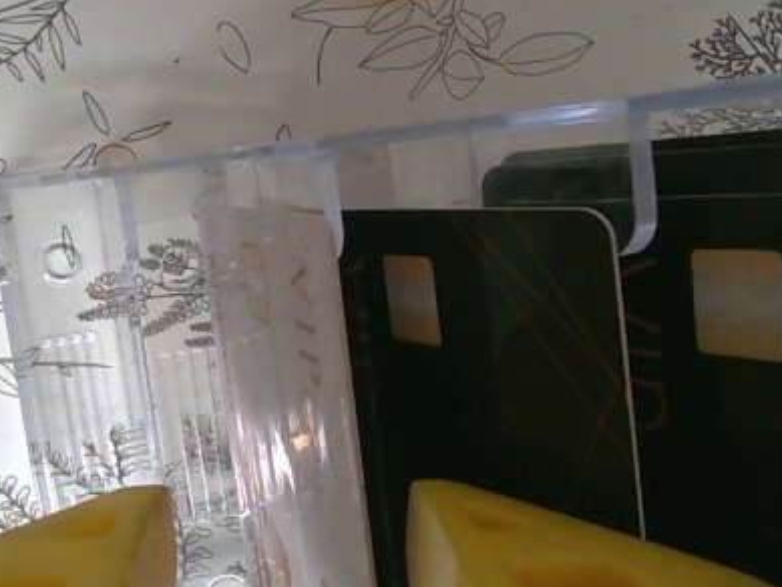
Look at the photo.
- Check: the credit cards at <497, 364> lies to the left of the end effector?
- No
